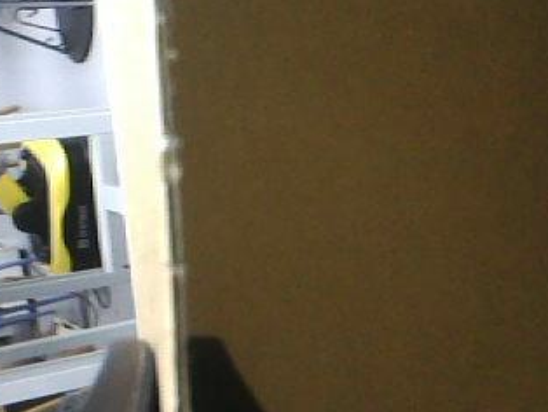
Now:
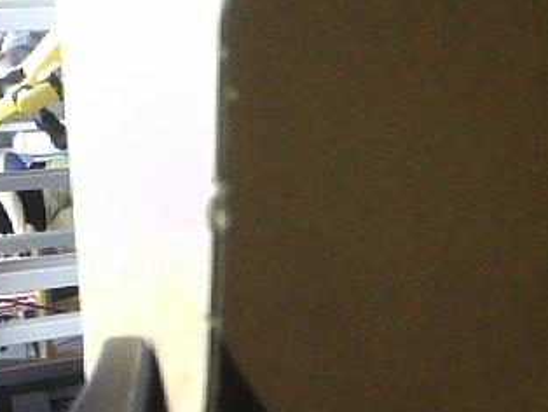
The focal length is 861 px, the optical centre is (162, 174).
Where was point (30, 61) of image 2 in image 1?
out of view
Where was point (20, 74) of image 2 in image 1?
out of view
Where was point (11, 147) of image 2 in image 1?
out of view
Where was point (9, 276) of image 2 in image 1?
out of view
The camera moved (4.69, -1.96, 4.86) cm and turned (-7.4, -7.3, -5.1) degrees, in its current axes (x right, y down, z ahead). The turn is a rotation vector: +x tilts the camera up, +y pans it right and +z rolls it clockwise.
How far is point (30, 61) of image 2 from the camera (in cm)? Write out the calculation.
Match in image 1: out of view, so can't triangulate
Estimated depth ≈ 328.9 cm
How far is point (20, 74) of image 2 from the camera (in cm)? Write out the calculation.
Match in image 1: out of view, so can't triangulate
Estimated depth ≈ 332.1 cm
